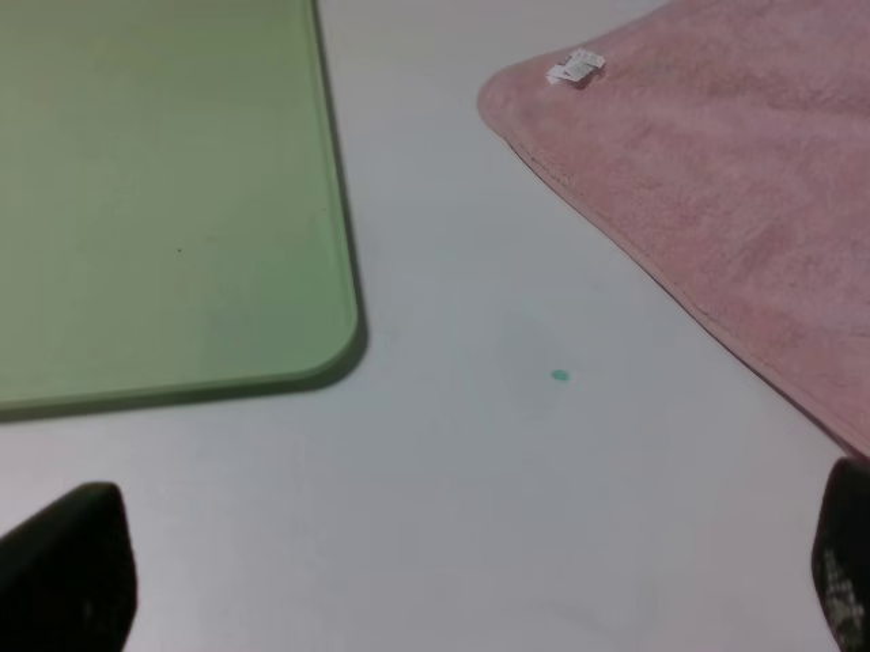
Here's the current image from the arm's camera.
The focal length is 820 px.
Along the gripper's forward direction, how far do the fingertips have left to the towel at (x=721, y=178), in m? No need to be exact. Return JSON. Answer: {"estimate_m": 0.35}
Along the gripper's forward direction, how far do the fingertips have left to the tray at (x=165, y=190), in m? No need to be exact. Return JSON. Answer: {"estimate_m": 0.32}
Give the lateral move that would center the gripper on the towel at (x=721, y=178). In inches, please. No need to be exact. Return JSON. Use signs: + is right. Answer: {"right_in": 6}
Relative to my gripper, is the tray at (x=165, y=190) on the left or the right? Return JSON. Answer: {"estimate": "left"}
